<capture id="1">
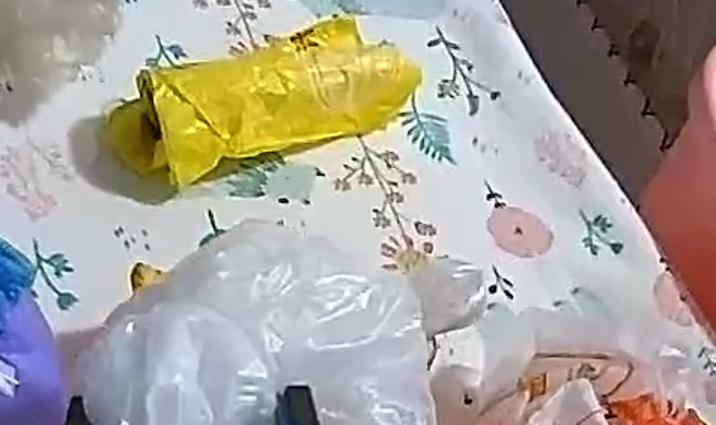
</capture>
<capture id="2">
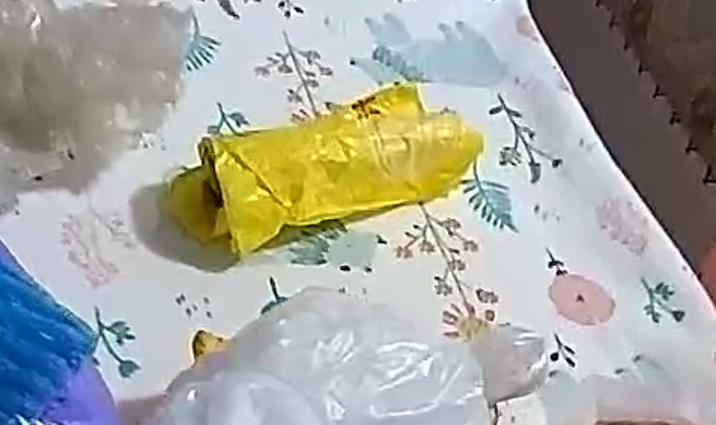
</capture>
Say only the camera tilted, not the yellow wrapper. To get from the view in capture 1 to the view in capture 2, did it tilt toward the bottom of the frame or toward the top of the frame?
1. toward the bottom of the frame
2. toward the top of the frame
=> 2
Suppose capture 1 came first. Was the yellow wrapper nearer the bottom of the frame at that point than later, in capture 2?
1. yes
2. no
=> 2
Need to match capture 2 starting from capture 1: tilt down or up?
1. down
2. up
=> 2
